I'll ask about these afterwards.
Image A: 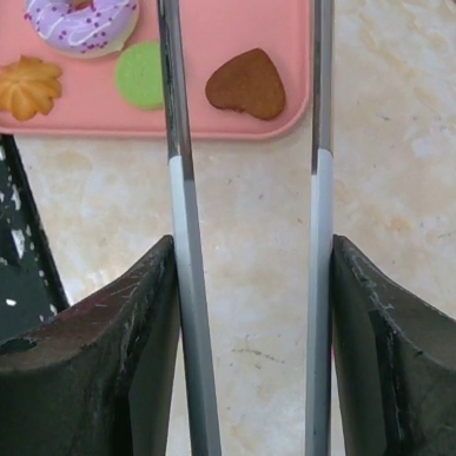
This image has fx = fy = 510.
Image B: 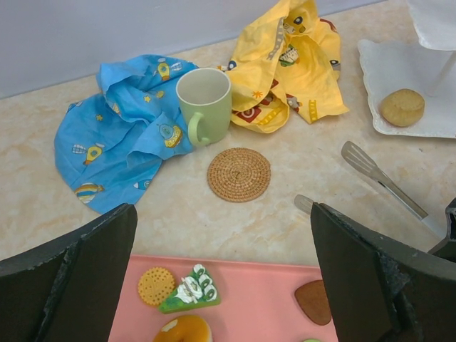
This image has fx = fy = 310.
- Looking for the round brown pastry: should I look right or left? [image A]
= left
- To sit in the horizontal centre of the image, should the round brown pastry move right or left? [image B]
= left
